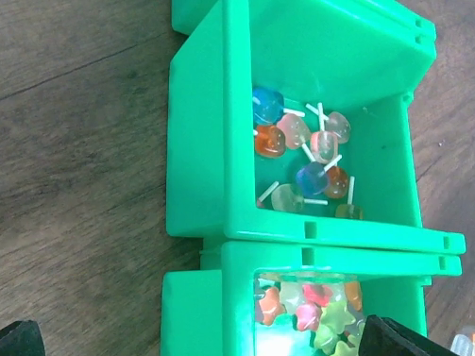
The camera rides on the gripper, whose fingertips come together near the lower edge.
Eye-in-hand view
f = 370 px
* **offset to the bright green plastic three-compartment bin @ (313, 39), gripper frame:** Right 6 centimetres, up 7 centimetres, forward 14 centimetres
